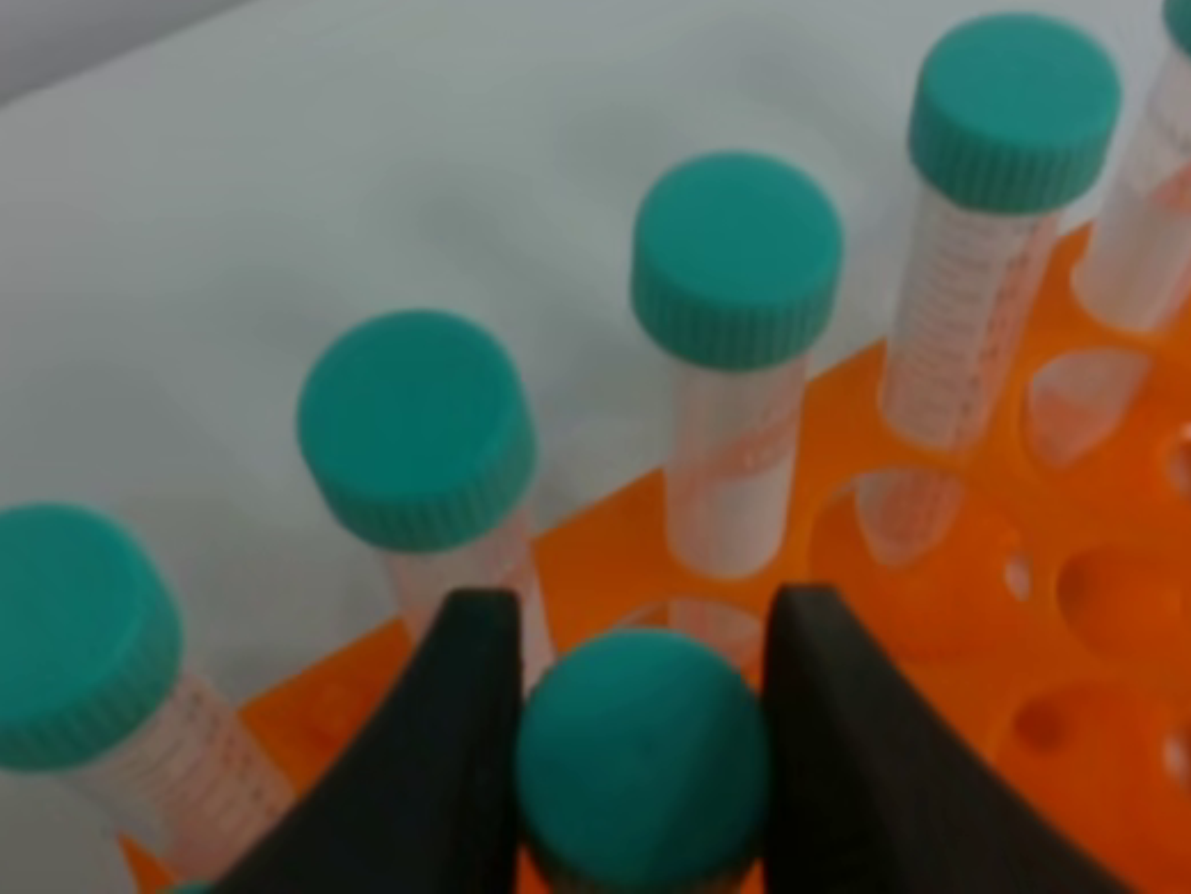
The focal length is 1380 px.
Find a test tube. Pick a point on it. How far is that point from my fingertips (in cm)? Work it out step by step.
Where the fingertips would meet: pixel (644, 692), depth ≈ 12.4 cm
Test tube: pixel (641, 771), depth ≈ 10.4 cm
Ahead = object depth - fingertip depth = 10.4 - 12.4 = -2.0 cm
Right of the fingertips ≈ -0.1 cm
Down from the fingertips ≈ 0.1 cm
Distance = sqrt(ahead^2 + right^2 + down^2) = sqrt((-2.0)^2 + (-0.1)^2 + 0.1^2) = 2.0 cm
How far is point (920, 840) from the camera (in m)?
0.082
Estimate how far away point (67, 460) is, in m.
0.259
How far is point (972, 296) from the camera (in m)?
0.159
